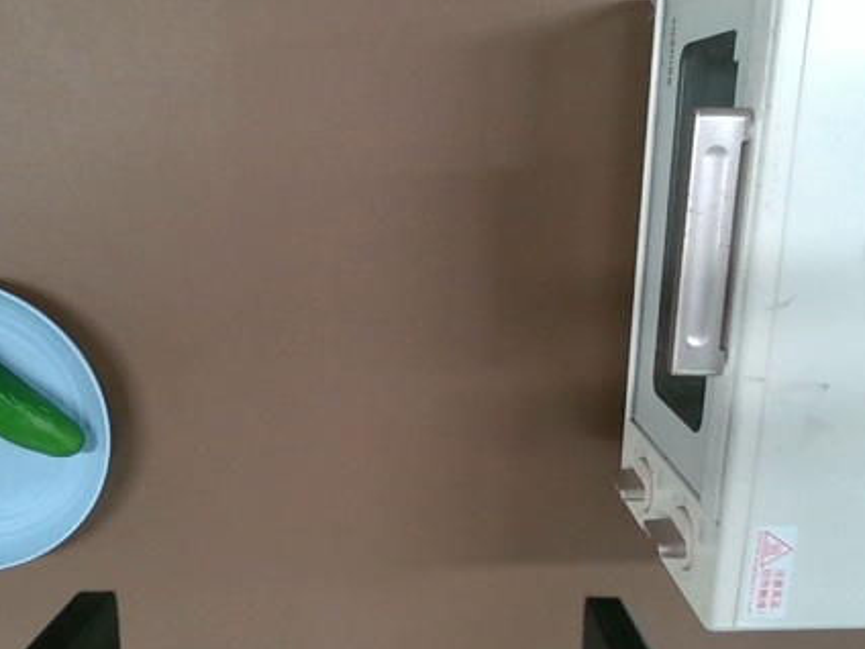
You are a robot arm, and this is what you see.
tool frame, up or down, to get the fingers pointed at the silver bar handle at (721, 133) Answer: You'd move up.
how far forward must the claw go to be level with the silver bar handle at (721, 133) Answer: 24 cm along the approach axis.
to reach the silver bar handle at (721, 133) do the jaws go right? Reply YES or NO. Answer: YES
